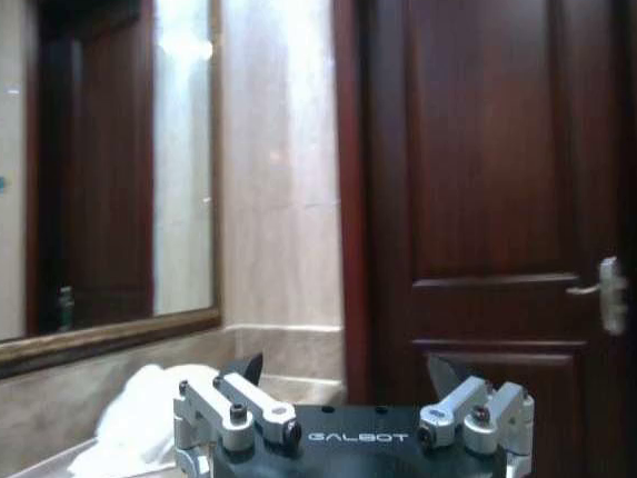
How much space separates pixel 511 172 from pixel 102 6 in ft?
5.86

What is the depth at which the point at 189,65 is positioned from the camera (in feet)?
4.53

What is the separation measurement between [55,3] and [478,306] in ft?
6.67

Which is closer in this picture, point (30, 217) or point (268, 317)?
point (268, 317)

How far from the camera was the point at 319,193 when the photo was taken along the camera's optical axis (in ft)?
3.79

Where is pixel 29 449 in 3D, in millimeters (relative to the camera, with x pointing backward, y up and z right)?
(-653, -281, -514)

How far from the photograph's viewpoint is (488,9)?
1066mm

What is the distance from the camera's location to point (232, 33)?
4.320 ft

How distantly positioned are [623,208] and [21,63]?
233.3 cm

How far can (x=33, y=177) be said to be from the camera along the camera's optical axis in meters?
1.65

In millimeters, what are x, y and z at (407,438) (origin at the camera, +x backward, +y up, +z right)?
(-122, -51, 30)

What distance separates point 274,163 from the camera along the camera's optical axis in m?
1.23

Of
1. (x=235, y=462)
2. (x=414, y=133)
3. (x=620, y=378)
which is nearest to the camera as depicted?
(x=235, y=462)

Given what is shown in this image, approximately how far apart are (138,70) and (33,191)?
630mm

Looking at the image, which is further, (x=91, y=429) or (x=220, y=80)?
(x=220, y=80)

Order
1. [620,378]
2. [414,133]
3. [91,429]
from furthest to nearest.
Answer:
[414,133] > [620,378] > [91,429]

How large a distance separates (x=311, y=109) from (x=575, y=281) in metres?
0.85

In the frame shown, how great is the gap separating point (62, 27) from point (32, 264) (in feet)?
2.81

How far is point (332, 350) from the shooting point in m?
1.09

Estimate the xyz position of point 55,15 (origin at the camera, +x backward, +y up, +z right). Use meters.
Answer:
(-1.734, 0.785, -1.232)

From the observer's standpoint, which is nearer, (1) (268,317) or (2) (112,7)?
(1) (268,317)

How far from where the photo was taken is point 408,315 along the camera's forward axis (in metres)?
1.12

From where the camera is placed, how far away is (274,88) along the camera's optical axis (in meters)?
1.25
